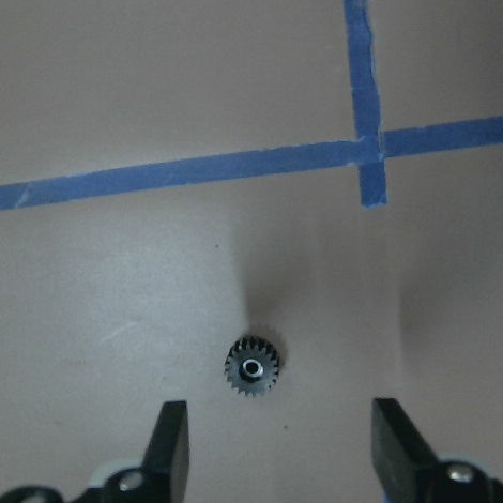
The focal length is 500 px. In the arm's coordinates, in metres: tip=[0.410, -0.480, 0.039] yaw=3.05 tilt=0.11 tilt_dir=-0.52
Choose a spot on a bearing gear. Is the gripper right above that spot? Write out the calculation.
Bearing gear: at (253, 361)
Where the gripper would land: (282, 379)
Error right in the image ≈ -0.011 m
Error up in the image ≈ 0.010 m
Image right, in the arm's axes = (cos(yaw), sin(yaw)) = (cos(3.05), sin(3.05)) = (-0.996, 0.091)
Image up, in the arm's axes = (-sin(yaw), cos(yaw)) = (-0.091, -0.996)
Move = error right × image right + error up × image up = -0.011 × (-0.996, 0.091) + 0.010 × (-0.091, -0.996) = (0.010, -0.011) m
Goal = tip + move = (0.410, -0.480) + (0.010, -0.011) = (0.420, -0.491) m
Length of the move = √(0.010² + (-0.011)²) = 0.015 m
Lined up (within 0.02 m)? 0.015 < 0.02, so yes
